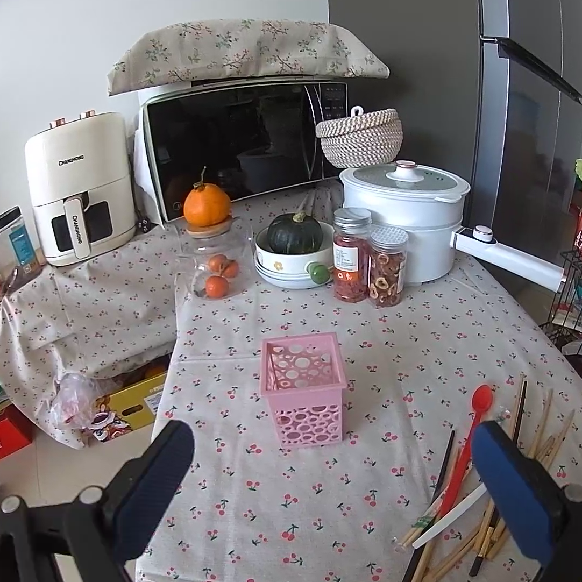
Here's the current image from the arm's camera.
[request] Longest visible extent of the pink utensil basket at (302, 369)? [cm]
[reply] It's about 12 centimetres long.
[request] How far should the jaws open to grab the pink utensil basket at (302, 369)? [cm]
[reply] Best guess: 7 centimetres.
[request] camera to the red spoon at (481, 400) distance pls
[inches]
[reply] It's 15 inches away.
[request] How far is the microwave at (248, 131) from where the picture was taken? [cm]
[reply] It's roughly 56 centimetres from the lens.
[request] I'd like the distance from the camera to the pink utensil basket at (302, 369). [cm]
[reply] The camera is 36 centimetres from the pink utensil basket at (302, 369).
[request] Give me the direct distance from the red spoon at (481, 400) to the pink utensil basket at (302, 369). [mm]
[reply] Looks like 225 millimetres.
